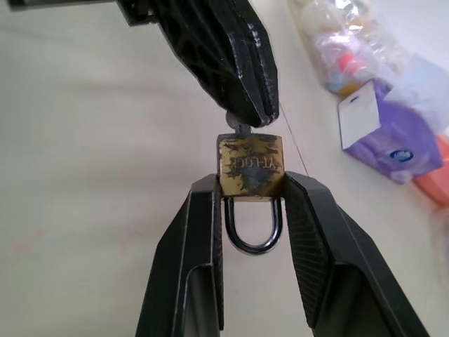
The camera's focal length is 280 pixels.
Question: If you need the shorter item, which of the brass padlock at (251,171) or the purple box at (384,133) should you not choose? Answer in JSON.
Answer: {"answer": "the purple box"}

Question: If I'm setting the brass padlock at (251,171) down, will it need less room than the purple box at (384,133)? Answer in JSON.
Answer: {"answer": "yes"}

